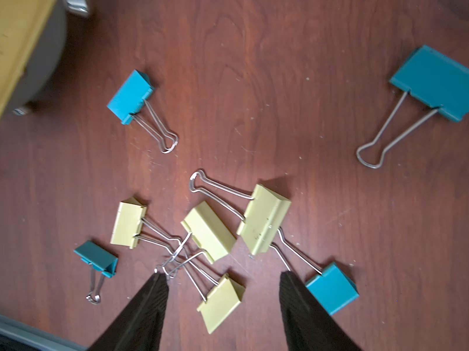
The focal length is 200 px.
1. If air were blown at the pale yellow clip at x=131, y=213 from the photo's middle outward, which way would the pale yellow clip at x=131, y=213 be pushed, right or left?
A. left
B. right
A.
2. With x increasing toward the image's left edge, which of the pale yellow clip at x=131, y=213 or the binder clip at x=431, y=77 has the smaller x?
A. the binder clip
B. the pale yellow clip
A.
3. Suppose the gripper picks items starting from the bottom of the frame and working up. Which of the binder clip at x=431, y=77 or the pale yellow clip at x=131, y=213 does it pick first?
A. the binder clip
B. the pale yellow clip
B.
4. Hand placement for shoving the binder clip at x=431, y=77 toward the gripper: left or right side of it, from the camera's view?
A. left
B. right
B.
